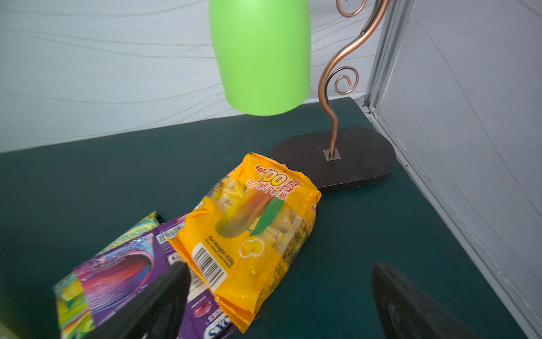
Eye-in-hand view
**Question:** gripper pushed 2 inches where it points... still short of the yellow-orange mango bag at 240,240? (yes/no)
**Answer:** Yes

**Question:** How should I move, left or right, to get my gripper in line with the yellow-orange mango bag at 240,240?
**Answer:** Left

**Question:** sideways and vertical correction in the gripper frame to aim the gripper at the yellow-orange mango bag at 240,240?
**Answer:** Left: 1.8 inches, down: 3.5 inches

